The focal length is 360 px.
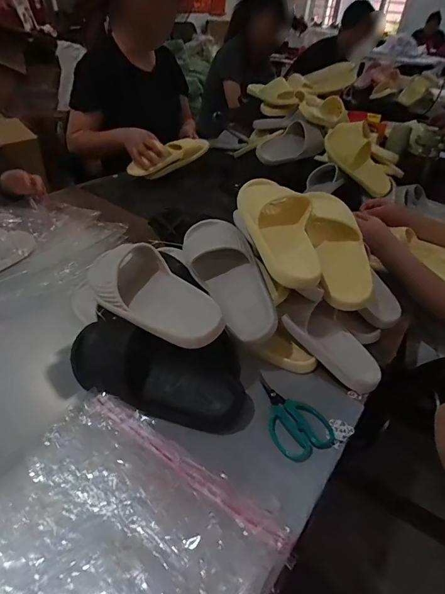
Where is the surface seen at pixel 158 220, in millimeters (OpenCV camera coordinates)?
(-160, -192, 892)

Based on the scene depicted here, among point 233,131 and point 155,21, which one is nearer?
point 155,21

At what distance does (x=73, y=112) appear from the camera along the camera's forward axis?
1195 mm

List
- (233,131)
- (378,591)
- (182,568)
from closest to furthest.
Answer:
(182,568) → (378,591) → (233,131)

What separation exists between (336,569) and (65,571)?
3.350 feet

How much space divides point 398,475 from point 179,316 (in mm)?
997

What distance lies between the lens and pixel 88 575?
356 mm

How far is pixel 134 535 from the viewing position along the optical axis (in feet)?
1.25

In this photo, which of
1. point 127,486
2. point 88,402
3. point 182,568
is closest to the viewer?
point 182,568

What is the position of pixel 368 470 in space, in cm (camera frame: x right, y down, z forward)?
(46.9, 55.8, 114.0)

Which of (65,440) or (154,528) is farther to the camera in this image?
(65,440)

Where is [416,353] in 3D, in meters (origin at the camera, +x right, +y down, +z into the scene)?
(0.491, 0.144, 0.898)

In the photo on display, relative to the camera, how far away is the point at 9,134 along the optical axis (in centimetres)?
218.4

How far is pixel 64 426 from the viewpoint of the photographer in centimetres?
46.2

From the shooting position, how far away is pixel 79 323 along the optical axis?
0.63m

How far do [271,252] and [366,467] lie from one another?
94.4 centimetres

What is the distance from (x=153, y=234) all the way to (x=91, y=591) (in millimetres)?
668

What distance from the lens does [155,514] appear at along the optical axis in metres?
0.40

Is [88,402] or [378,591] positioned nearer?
[88,402]

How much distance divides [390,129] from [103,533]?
4.987 feet

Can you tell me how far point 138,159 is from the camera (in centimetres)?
110.7

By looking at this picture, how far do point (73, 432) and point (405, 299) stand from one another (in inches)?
28.47

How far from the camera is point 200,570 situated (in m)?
0.36
